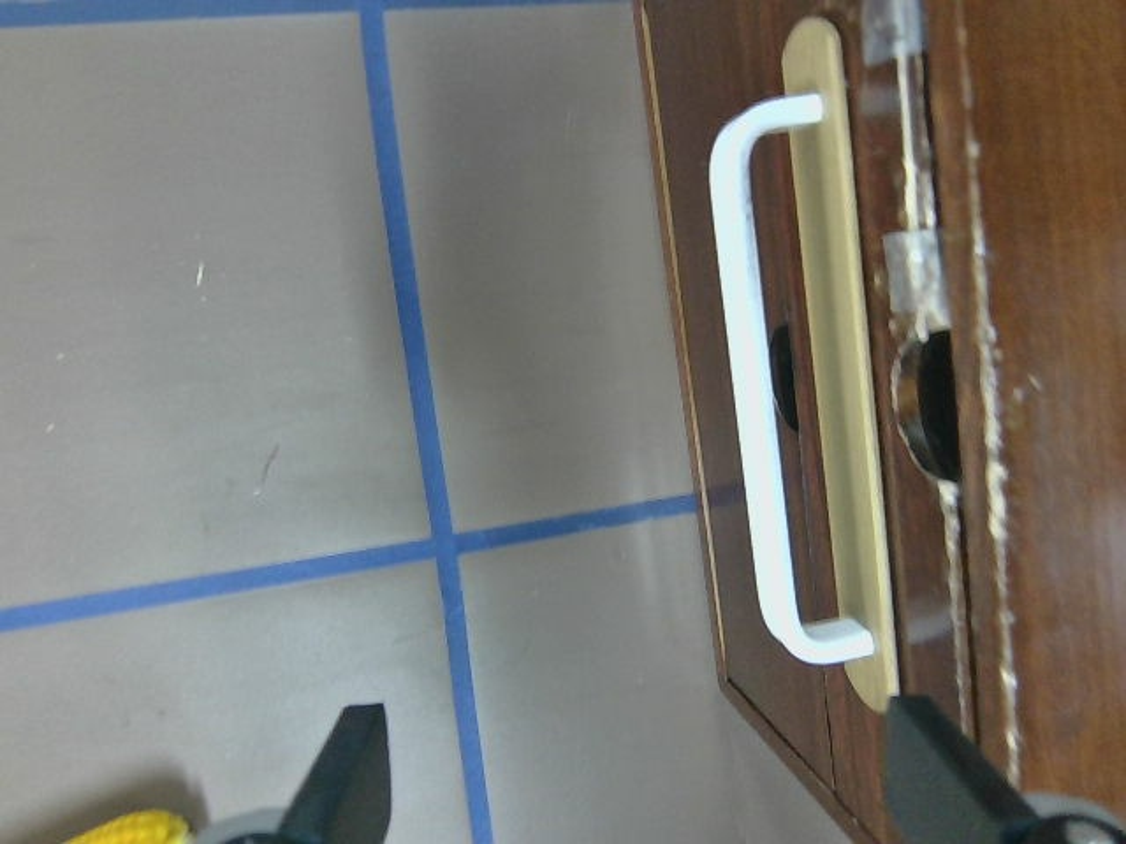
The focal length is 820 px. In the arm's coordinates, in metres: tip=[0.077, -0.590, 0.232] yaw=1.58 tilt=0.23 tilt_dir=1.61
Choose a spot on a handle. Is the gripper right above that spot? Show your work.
Handle: at (834, 640)
Where the gripper would land: (488, 498)
Error right in the image: about 0.085 m
Error up in the image: about -0.018 m
Image right, in the arm's axes = (cos(yaw), sin(yaw)) = (cos(1.58), sin(1.58)) = (-0.009, 1.000)
Image up, in the arm's axes = (-sin(yaw), cos(yaw)) = (-1.000, -0.009)
Move = error right * image right + error up * image up = 0.085 * (-0.009, 1.000) + (-0.018) * (-1.000, -0.009) = (0.017, 0.085) m
Target = tip + move = (0.077, -0.590) + (0.017, 0.085) = (0.094, -0.505) m
Distance to move = sqrt(0.017^2 + 0.085^2) = 0.087 m
Lined up (within 0.02 m)? 0.087 >= 0.02, so no
